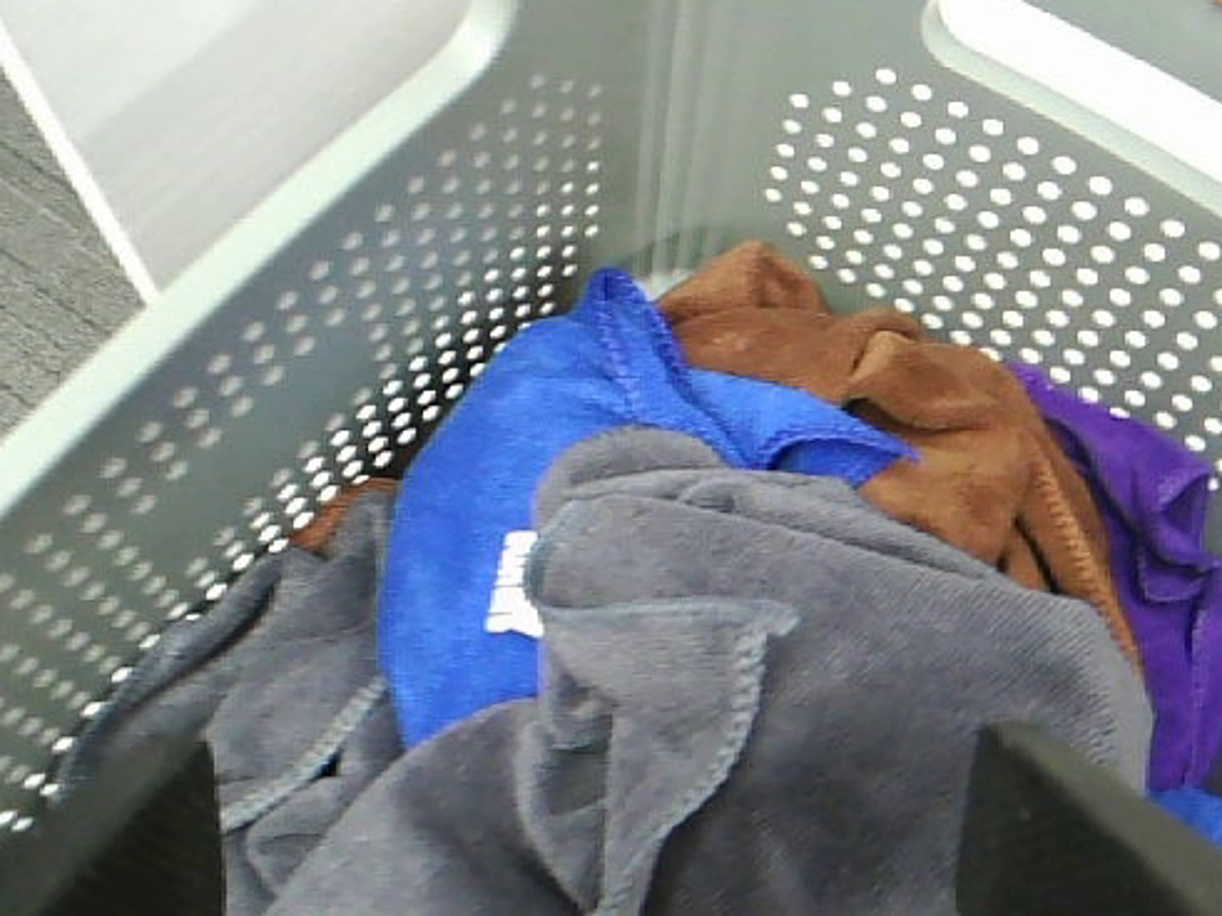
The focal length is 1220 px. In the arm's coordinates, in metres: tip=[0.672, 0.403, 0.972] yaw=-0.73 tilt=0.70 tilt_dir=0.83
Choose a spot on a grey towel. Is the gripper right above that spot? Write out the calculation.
Grey towel: pixel (792, 703)
Spot straight below the gripper: (566, 880)
Offset right in the image ≈ 0.048 m
Offset up in the image ≈ 0.036 m
Image right, in the arm's axes = (cos(yaw), sin(yaw)) = (cos(-0.73), sin(-0.73)) = (0.745, -0.667)
Image up, in the arm's axes = (-sin(yaw), cos(yaw)) = (0.667, 0.745)
Move = offset right × image right + offset up × image up = 0.048 × (0.745, -0.667) + 0.036 × (0.667, 0.745) = (0.060, -0.005) m
Target = tip + move = (0.672, 0.403) + (0.060, -0.005) = (0.732, 0.398) m
Length of the move = √(0.060² + (-0.005)²) = 0.060 m
Lined up (within 0.02 m)? 0.060 ≥ 0.02, so no
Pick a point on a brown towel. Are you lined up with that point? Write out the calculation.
Brown towel: pixel (892, 389)
Spot straight below the gripper: (566, 880)
Offset right in the image ≈ 0.083 m
Offset up in the image ≈ 0.123 m
Image right, in the arm's axes = (cos(yaw), sin(yaw)) = (cos(-0.73), sin(-0.73)) = (0.745, -0.667)
Image up, in the arm's axes = (-sin(yaw), cos(yaw)) = (0.667, 0.745)
Move = offset right × image right + offset up × image up = 0.083 × (0.745, -0.667) + 0.123 × (0.667, 0.745) = (0.144, 0.036) m
Target = tip + move = (0.672, 0.403) + (0.144, 0.036) = (0.816, 0.439) m
Length of the move = √(0.144² + 0.036²) = 0.148 m
Lined up (within 0.02 m)? 0.148 ≥ 0.02, so no
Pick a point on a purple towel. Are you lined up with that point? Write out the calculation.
Purple towel: pixel (1153, 526)
Spot straight below the gripper: (566, 880)
Offset right in the image ≈ 0.164 m
Offset up in the image ≈ 0.099 m
Image right, in the arm's axes = (cos(yaw), sin(yaw)) = (cos(-0.73), sin(-0.73)) = (0.745, -0.667)
Image up, in the arm's axes = (-sin(yaw), cos(yaw)) = (0.667, 0.745)
Move = offset right × image right + offset up × image up = 0.164 × (0.745, -0.667) + 0.099 × (0.667, 0.745) = (0.188, -0.036) m
Target = tip + move = (0.672, 0.403) + (0.188, -0.036) = (0.860, 0.367) m
Length of the move = √(0.188² + (-0.036)²) = 0.191 m
Lined up (within 0.02 m)? 0.191 ≥ 0.02, so no
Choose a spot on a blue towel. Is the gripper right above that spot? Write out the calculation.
Blue towel: pixel (471, 504)
Spot straight below the gripper: (566, 880)
Offset right in the image ≈ -0.026 m
Offset up in the image ≈ 0.094 m
Image right, in the arm's axes = (cos(yaw), sin(yaw)) = (cos(-0.73), sin(-0.73)) = (0.745, -0.667)
Image up, in the arm's axes = (-sin(yaw), cos(yaw)) = (0.667, 0.745)
Move = offset right × image right + offset up × image up = -0.026 × (0.745, -0.667) + 0.094 × (0.667, 0.745) = (0.043, 0.087) m
Target = tip + move = (0.672, 0.403) + (0.043, 0.087) = (0.715, 0.490) m
Length of the move = √(0.043² + 0.087²) = 0.097 m
Lined up (within 0.02 m)? 0.097 ≥ 0.02, so no
